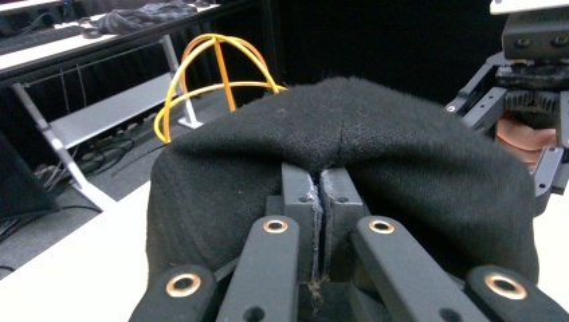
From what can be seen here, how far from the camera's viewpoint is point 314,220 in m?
0.082

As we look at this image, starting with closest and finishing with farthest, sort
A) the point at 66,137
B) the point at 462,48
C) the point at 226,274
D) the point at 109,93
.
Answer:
1. the point at 226,274
2. the point at 462,48
3. the point at 66,137
4. the point at 109,93

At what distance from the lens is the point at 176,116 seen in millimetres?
2156

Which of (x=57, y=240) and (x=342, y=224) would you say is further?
(x=57, y=240)

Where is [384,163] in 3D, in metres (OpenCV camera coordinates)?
(0.032, 0.001, 0.093)

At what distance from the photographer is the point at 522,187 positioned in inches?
3.75

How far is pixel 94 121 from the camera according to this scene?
4.990 ft

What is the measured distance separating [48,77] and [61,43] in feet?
1.923

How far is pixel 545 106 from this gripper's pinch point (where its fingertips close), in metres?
0.204

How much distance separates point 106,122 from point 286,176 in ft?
5.853

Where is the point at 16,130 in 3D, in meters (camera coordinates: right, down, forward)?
(-1.477, -0.168, 1.594)

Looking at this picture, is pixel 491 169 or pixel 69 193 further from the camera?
pixel 69 193

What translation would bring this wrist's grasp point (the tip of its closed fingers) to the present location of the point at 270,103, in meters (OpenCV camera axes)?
(-0.016, -0.032, 0.012)

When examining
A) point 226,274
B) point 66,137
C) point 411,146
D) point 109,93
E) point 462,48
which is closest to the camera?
point 226,274

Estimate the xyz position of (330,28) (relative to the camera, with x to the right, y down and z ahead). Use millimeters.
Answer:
(231, -663, 1452)

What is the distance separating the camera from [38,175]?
1708 mm

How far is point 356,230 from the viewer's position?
0.072m

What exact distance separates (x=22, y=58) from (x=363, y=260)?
1.269 m

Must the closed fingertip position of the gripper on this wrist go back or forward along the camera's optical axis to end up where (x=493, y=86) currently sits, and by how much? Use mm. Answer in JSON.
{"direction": "forward", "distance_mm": 125}

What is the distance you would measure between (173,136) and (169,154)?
1947 millimetres

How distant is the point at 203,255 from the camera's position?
0.090 metres

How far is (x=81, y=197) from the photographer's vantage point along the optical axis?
1.516 m

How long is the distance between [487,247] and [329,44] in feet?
5.153

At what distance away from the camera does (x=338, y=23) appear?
4.633 feet

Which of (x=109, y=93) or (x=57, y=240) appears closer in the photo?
(x=57, y=240)

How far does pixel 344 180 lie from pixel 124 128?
7.550ft

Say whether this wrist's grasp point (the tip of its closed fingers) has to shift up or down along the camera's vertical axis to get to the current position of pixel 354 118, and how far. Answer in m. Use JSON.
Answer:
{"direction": "up", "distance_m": 0.022}
